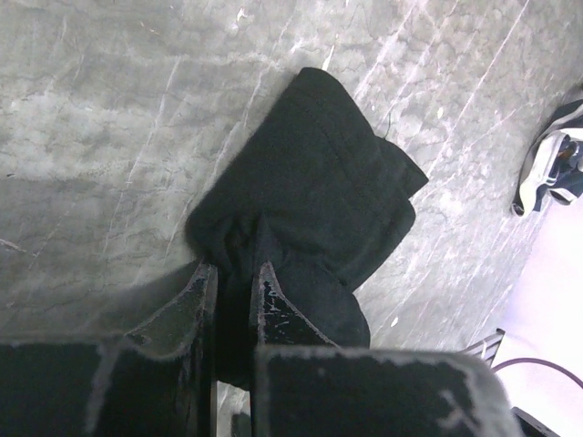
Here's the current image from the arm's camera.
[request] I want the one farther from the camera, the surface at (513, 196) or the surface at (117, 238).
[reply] surface at (513, 196)
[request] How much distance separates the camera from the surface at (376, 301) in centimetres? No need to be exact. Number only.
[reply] 28
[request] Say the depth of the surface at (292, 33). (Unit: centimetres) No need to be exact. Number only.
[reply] 14
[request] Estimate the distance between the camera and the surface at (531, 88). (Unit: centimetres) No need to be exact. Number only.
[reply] 36
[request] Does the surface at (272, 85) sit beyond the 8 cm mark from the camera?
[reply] Yes
